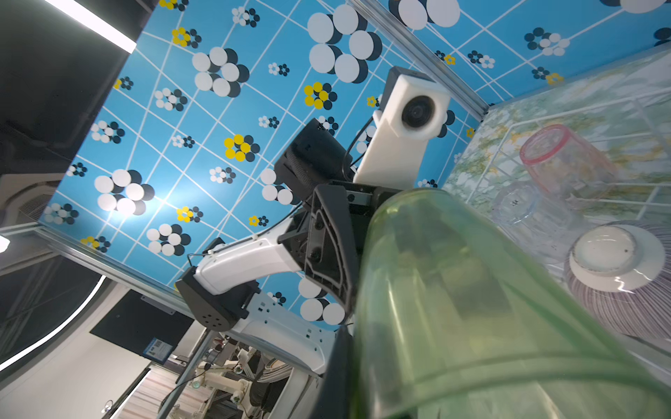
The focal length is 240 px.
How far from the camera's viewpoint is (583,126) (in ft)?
1.393

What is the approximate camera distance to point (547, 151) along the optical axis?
0.317m

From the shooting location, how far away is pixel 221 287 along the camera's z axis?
14.29 inches

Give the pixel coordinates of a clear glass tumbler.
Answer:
(526, 210)

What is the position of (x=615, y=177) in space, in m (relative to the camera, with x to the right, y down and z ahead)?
(0.375, -0.035, 0.336)

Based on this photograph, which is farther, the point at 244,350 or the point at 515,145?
the point at 244,350

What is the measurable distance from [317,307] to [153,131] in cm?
70.8

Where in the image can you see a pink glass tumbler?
[566,163]

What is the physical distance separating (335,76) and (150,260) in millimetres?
781

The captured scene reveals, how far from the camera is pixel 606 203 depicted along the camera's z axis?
329 mm

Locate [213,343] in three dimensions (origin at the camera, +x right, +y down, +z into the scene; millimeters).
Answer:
(-529, 490, 872)

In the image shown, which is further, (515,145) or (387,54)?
(387,54)

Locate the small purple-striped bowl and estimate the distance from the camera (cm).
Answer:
[610, 276], 22.4 cm

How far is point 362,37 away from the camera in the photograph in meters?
0.726

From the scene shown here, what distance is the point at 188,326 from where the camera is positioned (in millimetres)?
823

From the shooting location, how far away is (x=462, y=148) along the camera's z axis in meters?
0.827

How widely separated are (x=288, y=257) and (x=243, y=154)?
525 mm

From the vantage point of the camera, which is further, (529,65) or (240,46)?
(240,46)

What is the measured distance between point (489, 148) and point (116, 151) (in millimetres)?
1035

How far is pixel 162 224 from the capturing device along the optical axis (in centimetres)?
70.4
